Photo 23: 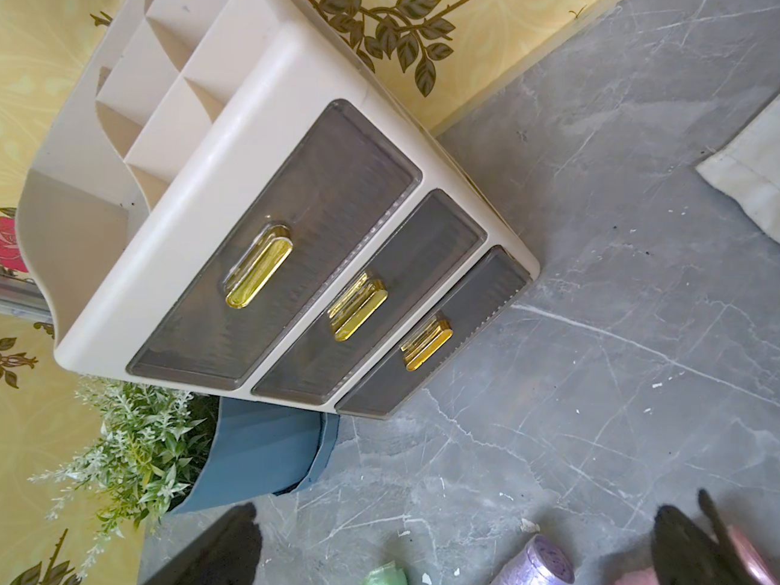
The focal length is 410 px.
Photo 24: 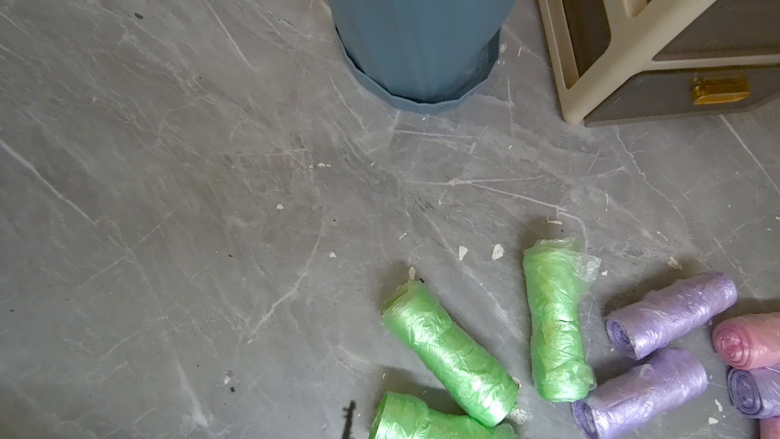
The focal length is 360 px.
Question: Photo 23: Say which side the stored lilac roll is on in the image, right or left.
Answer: Right.

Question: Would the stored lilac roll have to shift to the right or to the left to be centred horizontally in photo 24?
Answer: Left.

